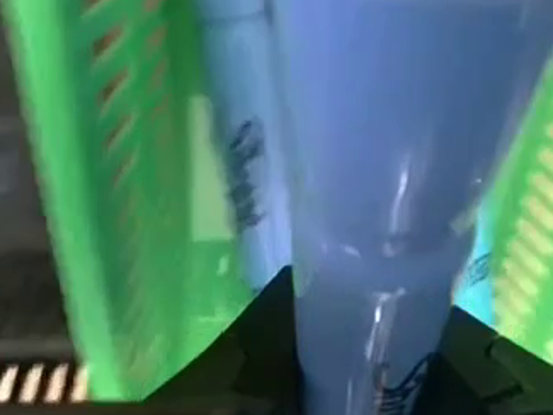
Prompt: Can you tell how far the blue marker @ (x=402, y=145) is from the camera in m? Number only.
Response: 0.05

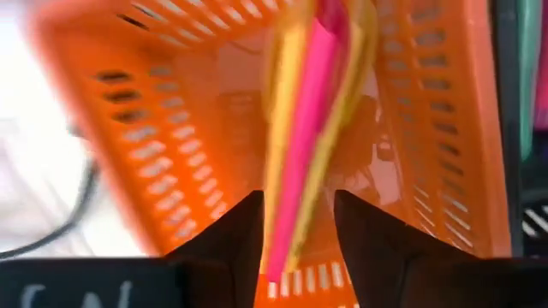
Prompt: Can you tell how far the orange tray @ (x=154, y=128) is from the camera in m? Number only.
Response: 0.10

